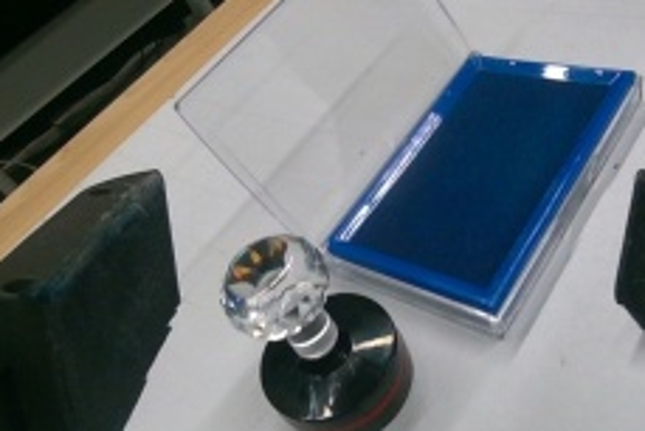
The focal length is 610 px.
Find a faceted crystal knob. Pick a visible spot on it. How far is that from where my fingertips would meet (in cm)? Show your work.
Where the fingertips would meet: pixel (394, 222), depth ≈ 10.8 cm
Faceted crystal knob: pixel (277, 274), depth ≈ 18.0 cm
Ahead = object depth − fingertip depth = 18.0 − 10.8 = 7.2 cm
Right of the fingertips ≈ -3.1 cm
Down from the fingertips ≈ 1.2 cm
Total distance = √(ahead² + right² + down²) = √(7.2² + (-3.1)² + 1.2²) = 7.9 cm
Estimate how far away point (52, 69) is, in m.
1.565
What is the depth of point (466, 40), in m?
0.351
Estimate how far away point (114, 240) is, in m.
0.084
